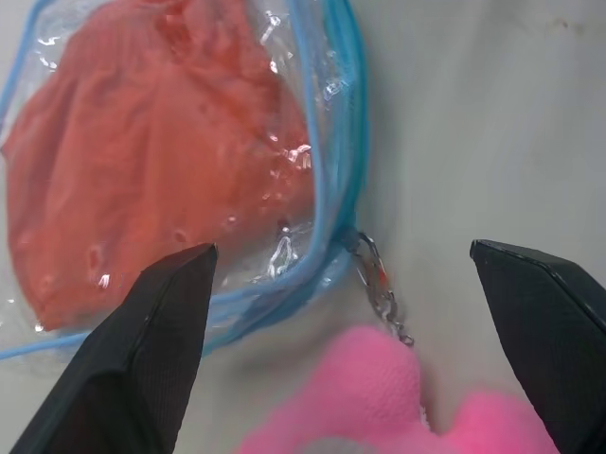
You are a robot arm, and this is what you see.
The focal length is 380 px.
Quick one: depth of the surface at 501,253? About 88 millimeters.
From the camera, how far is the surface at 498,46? It's roughly 153 millimeters from the lens.
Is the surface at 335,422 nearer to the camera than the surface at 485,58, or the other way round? It's the surface at 335,422.
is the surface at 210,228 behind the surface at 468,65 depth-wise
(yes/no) no
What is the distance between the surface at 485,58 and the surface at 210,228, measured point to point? Close to 132 millimeters.
